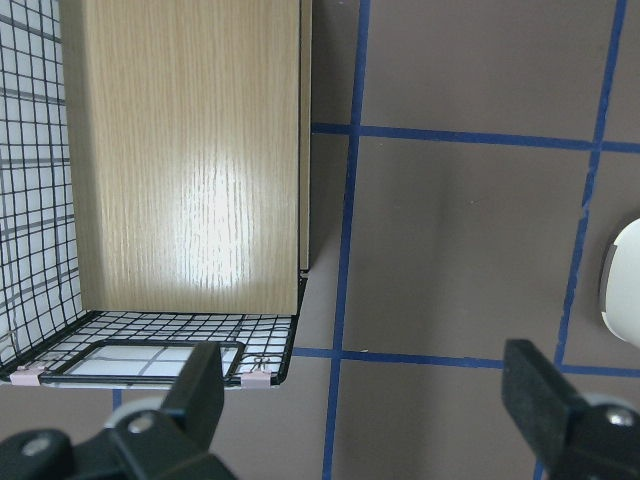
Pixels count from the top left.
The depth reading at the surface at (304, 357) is 0.49 m.
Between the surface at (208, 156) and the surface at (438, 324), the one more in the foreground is the surface at (208, 156).
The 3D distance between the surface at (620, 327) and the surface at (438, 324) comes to 0.18 m.
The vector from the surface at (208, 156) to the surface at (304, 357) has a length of 0.23 m.
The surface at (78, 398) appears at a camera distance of 0.49 m.
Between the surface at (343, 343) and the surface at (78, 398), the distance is 0.29 m.
